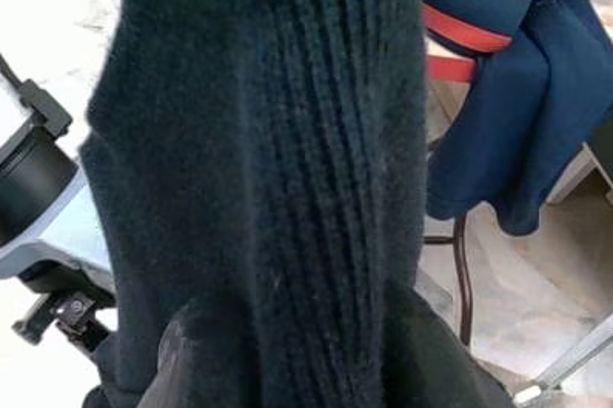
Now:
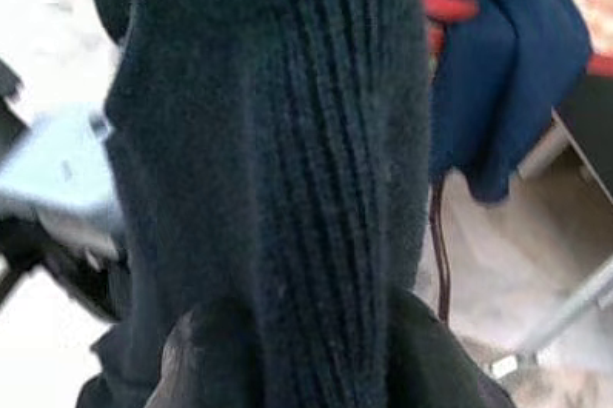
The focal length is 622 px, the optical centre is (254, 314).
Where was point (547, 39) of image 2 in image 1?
[578, 69]
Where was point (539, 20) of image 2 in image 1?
[571, 51]
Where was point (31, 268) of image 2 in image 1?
moved
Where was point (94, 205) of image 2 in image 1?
hidden
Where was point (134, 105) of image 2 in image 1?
on the gripper
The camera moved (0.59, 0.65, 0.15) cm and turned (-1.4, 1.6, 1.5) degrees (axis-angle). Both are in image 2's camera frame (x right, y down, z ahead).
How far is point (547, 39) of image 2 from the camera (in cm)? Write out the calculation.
Same point in image 1: (578, 69)
Lens distortion: small
Corrected for the turn = (578, 69) rotated by (1.4, -1.6, -1.5) degrees = (553, 47)
Disparity in y = 47 − 39 = 8 px, too small to triangulate
Depth ≈ 49.9 cm
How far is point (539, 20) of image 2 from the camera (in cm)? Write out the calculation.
Same point in image 1: (571, 51)
Lens distortion: small
Corrected for the turn = (571, 51) rotated by (1.4, -1.6, -1.5) degrees = (546, 29)
Disparity in y = 29 − 20 = 9 px, too small to triangulate
Depth ≈ 49.5 cm
